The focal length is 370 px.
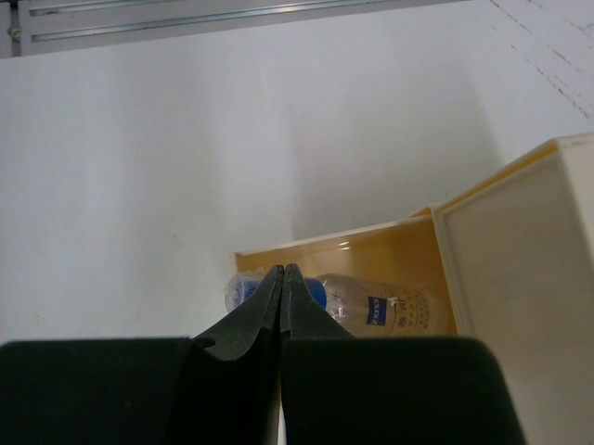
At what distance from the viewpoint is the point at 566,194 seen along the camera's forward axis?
0.09 m

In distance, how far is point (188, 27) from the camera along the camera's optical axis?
14.69 inches

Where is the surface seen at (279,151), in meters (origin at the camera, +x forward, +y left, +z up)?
(0.342, 0.018, 0.068)

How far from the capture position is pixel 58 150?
0.33 m

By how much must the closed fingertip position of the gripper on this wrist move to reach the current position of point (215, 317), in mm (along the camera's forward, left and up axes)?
(162, 65, -59)

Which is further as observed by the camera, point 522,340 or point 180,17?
point 180,17

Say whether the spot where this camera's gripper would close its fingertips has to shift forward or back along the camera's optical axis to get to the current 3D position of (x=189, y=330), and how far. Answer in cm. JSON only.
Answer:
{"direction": "forward", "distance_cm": 15.9}

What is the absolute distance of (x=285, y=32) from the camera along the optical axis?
14.41 inches

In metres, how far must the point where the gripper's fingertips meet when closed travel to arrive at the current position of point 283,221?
0.18

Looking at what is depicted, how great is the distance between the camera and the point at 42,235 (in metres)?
0.32

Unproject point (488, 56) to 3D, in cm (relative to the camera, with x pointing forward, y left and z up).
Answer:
(37.4, -19.6, 17.4)

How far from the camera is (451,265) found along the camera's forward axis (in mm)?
162

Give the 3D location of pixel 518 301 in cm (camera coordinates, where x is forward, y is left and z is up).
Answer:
(11.9, -7.2, -2.5)

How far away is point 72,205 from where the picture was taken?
32.2cm

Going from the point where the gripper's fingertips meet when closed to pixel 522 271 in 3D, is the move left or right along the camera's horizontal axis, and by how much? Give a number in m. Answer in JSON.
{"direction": "right", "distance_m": 0.076}

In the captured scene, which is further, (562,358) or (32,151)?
(32,151)

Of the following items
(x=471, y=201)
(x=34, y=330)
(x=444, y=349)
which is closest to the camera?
(x=444, y=349)

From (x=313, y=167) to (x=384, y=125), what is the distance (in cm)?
8.2

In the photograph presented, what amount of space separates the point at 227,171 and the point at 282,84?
102mm

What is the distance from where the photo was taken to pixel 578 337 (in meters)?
0.10

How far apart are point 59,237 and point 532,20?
515 mm

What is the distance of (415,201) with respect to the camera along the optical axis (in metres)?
0.34

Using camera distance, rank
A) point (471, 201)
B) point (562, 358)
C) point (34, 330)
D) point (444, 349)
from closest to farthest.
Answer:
1. point (444, 349)
2. point (562, 358)
3. point (471, 201)
4. point (34, 330)

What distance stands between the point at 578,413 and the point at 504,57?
14.96 inches

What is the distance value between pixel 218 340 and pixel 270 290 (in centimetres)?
3.8

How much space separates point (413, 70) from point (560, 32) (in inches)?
6.69

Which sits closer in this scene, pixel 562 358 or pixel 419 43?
pixel 562 358
